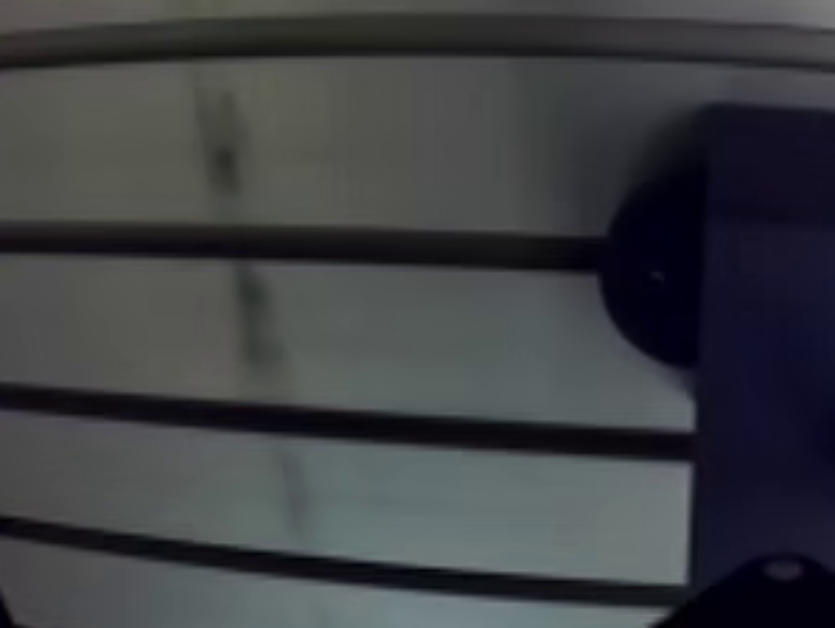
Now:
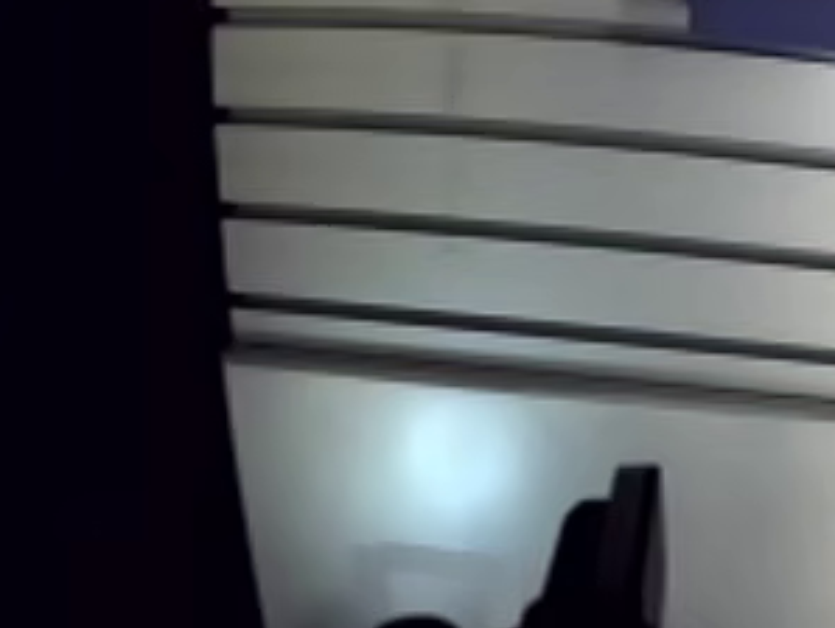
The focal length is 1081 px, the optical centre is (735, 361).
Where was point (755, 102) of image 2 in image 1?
hidden
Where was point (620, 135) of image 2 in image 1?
[583, 580]
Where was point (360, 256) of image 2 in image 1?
out of view
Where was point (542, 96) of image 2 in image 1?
[444, 533]
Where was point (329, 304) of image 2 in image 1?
out of view
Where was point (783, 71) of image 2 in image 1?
out of view
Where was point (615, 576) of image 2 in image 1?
on the gripper
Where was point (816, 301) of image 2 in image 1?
out of view
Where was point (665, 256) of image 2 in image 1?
out of view
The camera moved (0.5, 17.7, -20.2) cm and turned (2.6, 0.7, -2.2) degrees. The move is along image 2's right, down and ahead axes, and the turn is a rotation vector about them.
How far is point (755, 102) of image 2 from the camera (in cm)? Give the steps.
Match in image 1: hidden, so can't triangulate
Depth ≈ 48.0 cm
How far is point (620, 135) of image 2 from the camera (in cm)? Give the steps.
Match in image 1: (583, 580)
Lens distortion: small
With the camera's turn undone = (583, 580) rotated by (-2.6, -0.7, 2.2) degrees = (559, 626)
Disparity in y = 626 - 135 = 491 px
Pixels from centre = 626 - 361 = 265 px
Depth = (focal length × move down - pixels from centre × move ahead) / disparity = (1081 × 17.7 - 265 × (-20.2)) / 491 = (19133.7 - (-5353)) / 491 = 24486.7 / 491 = 49.9 cm
